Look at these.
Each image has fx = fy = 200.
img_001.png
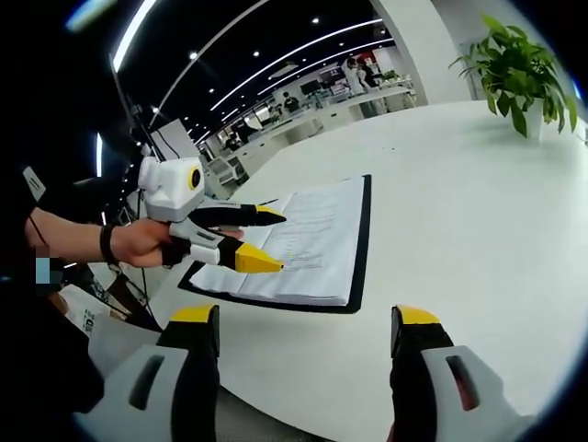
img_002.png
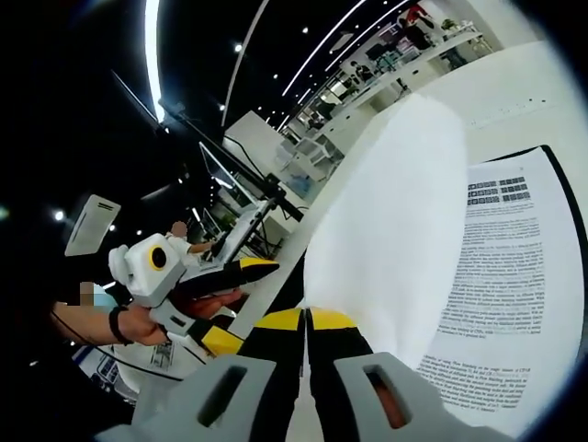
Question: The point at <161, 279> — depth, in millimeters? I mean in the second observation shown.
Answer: roughly 164 millimeters

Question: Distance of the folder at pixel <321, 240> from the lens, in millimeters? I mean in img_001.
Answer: roughly 303 millimeters

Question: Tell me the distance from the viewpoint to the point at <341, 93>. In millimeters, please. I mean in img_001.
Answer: roughly 3626 millimeters

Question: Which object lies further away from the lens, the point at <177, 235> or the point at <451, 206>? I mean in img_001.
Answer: the point at <451, 206>

